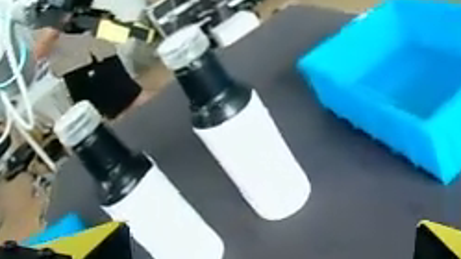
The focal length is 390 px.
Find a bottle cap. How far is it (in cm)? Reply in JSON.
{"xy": [186, 47], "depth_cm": 29.8}
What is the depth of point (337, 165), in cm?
40.5
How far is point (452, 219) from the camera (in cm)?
28.3
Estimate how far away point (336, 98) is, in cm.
43.6
